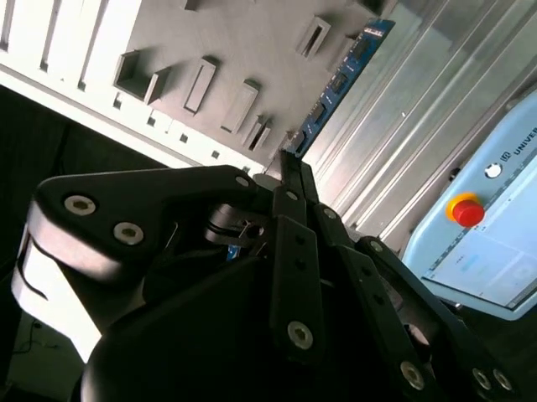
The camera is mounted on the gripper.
Could a parallel gripper set to 1.6 cm close around the red button seen at (468,213)?
[1] Yes
[2] No

[2]

How much distance separates the camera from the red button seen at (468,213)?
[1] 50.9 cm
[2] 34.8 cm

[2]

